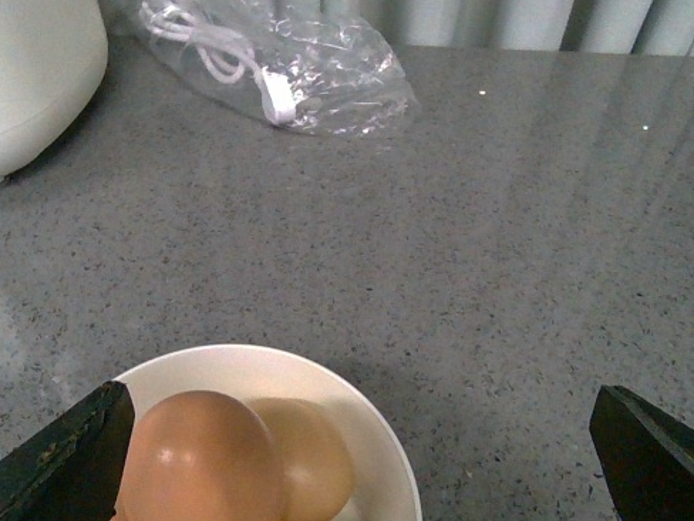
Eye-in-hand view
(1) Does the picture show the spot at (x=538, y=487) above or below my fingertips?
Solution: Below.
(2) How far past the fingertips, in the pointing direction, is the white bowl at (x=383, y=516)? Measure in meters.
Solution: 0.038
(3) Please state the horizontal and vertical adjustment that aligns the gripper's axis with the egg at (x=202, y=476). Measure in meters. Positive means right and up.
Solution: -0.032, -0.037
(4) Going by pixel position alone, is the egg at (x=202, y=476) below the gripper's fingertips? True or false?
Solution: True.
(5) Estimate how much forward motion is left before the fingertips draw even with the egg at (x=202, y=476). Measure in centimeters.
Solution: 1.5
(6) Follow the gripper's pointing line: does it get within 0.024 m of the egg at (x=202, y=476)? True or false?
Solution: False.
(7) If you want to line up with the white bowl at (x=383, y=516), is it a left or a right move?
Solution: right
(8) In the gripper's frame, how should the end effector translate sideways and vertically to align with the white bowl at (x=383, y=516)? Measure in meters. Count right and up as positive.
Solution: 0.016, -0.083
